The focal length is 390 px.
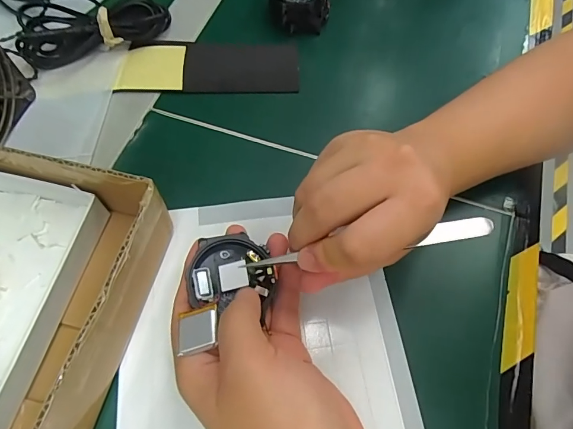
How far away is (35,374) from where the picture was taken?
217 mm

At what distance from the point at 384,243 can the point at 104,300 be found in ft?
0.447

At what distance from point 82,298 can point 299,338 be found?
0.134 m

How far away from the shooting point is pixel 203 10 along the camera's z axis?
0.428 m

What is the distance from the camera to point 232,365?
16.4 centimetres

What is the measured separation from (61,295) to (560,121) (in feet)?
1.112

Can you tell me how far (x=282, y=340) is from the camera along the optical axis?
0.714ft

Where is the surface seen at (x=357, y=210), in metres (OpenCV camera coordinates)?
(0.033, -0.002, 0.181)

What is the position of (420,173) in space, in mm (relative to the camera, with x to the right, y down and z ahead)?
(62, -19, 180)

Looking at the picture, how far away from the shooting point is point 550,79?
10.47 inches

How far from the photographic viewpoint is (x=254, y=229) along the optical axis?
27.1cm

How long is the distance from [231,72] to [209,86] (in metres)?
0.024

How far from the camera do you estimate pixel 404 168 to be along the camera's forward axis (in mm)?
180

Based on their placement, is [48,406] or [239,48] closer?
[48,406]

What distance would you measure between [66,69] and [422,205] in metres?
0.320

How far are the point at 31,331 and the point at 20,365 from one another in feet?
0.060

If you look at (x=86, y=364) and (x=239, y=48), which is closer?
(x=86, y=364)

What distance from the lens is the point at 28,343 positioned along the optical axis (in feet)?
0.719

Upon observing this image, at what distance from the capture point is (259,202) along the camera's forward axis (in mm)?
277

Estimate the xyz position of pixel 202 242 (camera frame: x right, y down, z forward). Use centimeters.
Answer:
(-4.7, 1.6, 21.9)

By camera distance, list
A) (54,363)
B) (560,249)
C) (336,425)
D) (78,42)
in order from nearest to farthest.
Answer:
(336,425) → (54,363) → (78,42) → (560,249)

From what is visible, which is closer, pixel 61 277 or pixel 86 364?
pixel 86 364

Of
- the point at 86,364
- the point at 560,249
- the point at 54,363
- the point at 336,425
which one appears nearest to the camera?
the point at 336,425
